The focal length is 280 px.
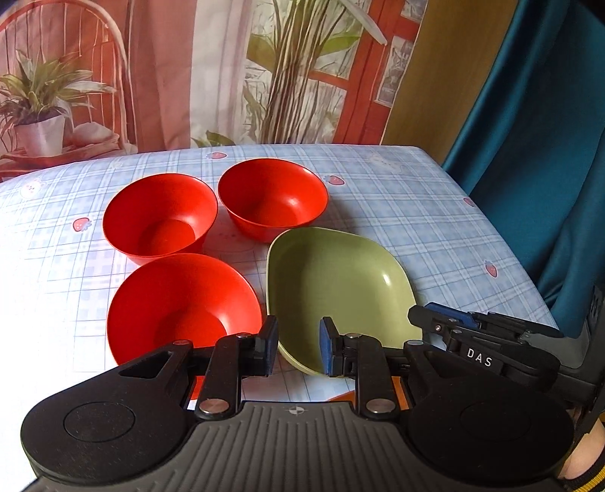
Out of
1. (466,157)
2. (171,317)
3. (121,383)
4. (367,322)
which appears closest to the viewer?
(121,383)

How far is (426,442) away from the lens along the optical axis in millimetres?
42

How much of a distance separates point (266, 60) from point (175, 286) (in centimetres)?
38.5

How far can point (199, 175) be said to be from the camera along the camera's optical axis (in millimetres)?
429

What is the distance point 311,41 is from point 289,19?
55 millimetres

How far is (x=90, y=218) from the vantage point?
1.074ft

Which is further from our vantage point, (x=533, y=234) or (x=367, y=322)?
(x=533, y=234)

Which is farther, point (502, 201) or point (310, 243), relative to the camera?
point (502, 201)

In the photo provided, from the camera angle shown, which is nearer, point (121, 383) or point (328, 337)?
point (121, 383)

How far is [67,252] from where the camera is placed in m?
0.29

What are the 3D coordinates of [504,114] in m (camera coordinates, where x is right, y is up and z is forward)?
(0.466, 0.308, 0.461)

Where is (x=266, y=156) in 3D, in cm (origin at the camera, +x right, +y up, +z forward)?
(-6.3, 17.1, 49.5)

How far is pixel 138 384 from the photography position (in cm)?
5.9

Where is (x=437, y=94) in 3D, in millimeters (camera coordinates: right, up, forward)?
(287, 324, 471)

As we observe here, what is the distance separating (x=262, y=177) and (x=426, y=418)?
0.38 metres

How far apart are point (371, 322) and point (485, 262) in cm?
29.6

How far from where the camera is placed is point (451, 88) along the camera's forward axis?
18.08 inches

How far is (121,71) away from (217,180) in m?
0.28

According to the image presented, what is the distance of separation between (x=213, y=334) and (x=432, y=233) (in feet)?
1.27

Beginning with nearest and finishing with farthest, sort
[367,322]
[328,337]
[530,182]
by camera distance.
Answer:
[328,337]
[367,322]
[530,182]

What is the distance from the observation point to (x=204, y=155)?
46.9cm

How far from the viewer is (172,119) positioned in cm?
45.1

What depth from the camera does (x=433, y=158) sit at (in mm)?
614
